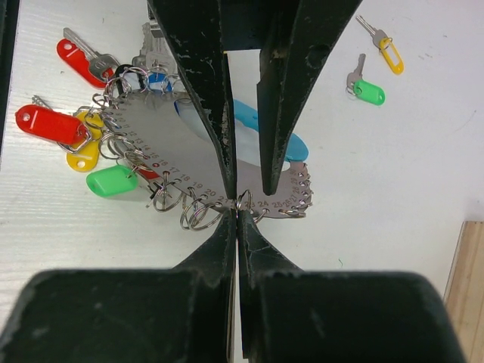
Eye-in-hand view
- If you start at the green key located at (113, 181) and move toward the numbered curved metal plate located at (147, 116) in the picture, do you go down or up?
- up
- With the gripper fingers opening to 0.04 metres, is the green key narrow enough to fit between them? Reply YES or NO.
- YES
